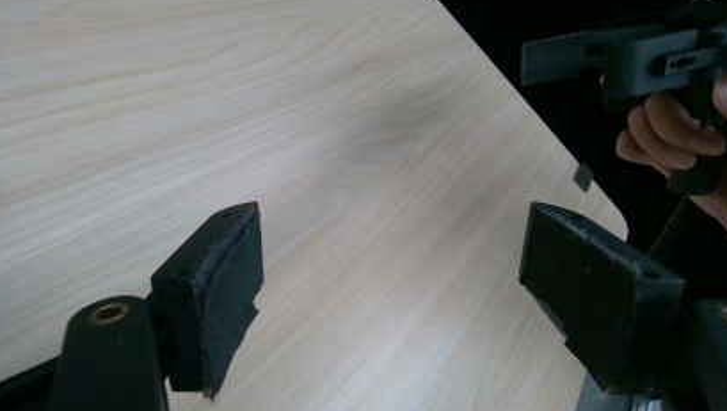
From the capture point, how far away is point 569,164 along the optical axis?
45.8cm

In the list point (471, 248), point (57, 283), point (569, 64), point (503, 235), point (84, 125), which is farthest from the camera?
point (503, 235)

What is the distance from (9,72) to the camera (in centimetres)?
19.6

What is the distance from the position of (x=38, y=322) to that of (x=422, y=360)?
197 mm

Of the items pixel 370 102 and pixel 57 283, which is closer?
pixel 57 283

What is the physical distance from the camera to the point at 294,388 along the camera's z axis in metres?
0.197

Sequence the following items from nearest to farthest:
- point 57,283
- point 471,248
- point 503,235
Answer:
point 57,283, point 471,248, point 503,235

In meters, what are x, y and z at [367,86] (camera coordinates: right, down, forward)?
(0.003, -0.104, 0.336)

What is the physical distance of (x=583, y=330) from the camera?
7.5 centimetres

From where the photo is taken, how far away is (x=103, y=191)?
194 mm

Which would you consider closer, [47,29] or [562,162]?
[47,29]

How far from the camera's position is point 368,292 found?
245mm

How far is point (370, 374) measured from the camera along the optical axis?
221mm

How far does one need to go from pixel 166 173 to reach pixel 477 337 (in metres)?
0.228

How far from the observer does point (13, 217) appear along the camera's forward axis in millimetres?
170

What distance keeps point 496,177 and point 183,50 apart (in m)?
0.285

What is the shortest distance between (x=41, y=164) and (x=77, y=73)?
0.061 meters

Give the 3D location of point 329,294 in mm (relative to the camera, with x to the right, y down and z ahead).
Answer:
(-20, 53, 231)

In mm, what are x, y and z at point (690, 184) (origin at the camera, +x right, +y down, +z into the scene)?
(205, -13, 242)

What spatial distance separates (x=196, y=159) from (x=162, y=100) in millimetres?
44

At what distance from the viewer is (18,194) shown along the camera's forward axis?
0.574ft

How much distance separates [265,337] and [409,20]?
14.54 inches
